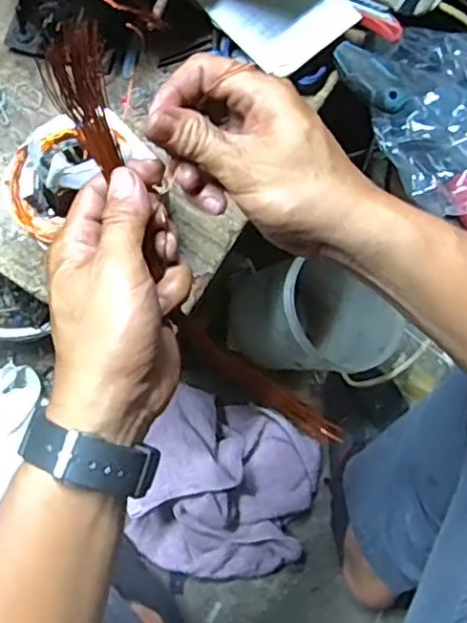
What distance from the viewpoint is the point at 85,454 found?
0.309m

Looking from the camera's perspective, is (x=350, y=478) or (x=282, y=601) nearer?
(x=350, y=478)

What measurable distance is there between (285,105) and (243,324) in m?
0.491

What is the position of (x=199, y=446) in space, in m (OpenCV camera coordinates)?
(-0.040, 0.144, 0.746)

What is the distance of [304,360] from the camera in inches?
27.89

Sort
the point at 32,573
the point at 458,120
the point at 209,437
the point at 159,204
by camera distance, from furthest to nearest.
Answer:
the point at 209,437 > the point at 458,120 > the point at 159,204 > the point at 32,573

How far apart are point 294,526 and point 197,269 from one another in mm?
423

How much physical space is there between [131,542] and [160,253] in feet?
1.711

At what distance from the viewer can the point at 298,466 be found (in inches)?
32.29

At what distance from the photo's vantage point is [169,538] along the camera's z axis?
791 millimetres

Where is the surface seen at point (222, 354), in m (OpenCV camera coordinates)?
(-0.015, 0.050, 0.847)

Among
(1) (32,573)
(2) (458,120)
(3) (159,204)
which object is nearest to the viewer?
(1) (32,573)

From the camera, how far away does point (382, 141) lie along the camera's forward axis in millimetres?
696

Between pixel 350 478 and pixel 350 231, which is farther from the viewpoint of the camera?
pixel 350 478

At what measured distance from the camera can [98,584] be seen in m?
0.329

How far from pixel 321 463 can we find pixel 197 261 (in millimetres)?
387

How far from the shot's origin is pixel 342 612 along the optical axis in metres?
0.832

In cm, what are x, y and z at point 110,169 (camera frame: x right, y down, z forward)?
(-6.8, -7.8, 34.3)

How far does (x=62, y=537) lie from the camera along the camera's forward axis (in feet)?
1.023

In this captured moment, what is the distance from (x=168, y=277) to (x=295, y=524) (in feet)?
1.829

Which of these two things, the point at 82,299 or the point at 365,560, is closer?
the point at 82,299

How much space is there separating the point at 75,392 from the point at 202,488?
42.9 centimetres

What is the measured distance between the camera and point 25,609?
305 millimetres
